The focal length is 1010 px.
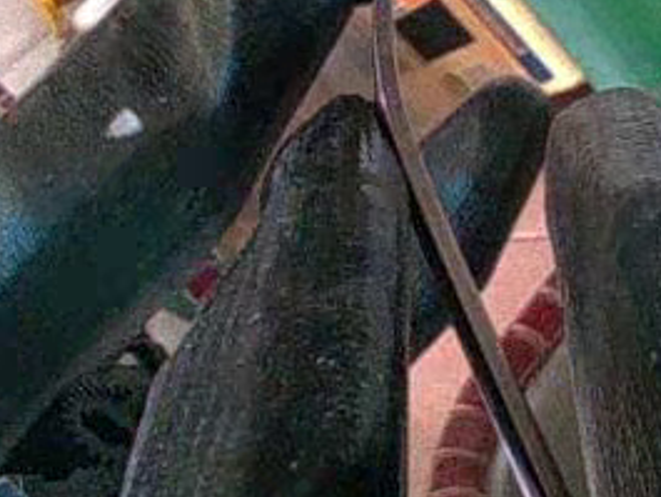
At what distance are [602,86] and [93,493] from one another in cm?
36.0

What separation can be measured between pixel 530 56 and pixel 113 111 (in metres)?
0.406

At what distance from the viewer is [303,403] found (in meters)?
0.063

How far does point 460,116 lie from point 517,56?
33.7cm

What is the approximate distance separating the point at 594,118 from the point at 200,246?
0.046 meters

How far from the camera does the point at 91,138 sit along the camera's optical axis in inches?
4.26

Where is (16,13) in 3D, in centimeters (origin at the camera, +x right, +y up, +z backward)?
(-31.1, 23.2, -99.8)

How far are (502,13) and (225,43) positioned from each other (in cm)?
39.4

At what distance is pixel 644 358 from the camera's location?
6.5 cm

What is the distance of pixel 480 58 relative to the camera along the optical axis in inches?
20.51

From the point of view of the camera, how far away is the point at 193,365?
0.068 meters

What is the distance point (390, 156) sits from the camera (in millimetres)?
97

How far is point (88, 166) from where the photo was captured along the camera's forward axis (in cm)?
10.8

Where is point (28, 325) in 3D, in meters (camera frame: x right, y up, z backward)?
(-0.033, -0.008, -0.117)

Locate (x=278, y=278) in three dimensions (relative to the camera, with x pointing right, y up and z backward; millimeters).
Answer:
(-4, -2, -72)

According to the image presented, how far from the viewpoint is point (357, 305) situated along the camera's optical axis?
7.0cm

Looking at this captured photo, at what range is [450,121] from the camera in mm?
175
